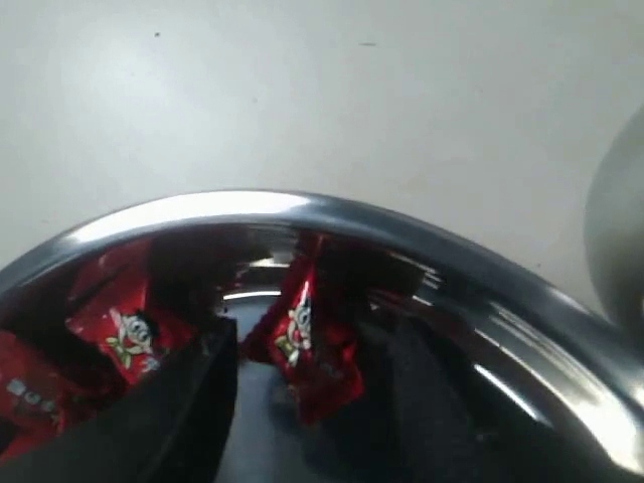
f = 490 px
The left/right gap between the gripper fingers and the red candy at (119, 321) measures 0.057m to the left.
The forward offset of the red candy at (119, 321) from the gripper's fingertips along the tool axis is 0.022m.
